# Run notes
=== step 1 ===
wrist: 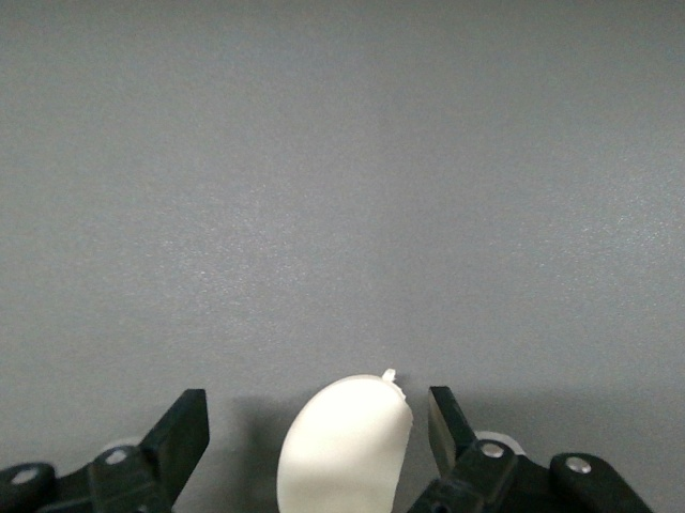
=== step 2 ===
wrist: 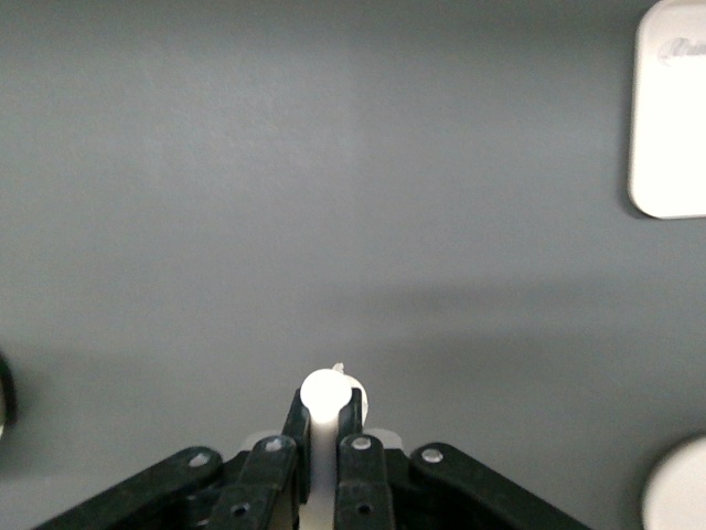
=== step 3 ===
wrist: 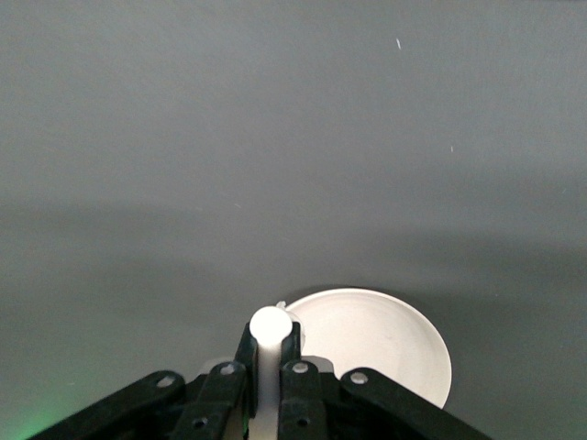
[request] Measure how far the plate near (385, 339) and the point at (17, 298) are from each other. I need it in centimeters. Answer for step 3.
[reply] About 41.8 centimetres.
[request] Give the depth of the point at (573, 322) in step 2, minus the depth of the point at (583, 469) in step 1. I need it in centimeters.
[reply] 39.2 centimetres.
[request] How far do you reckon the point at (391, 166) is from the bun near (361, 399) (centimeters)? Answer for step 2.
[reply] About 34.2 centimetres.
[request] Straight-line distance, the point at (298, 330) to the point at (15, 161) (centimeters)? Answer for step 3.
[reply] About 37.4 centimetres.
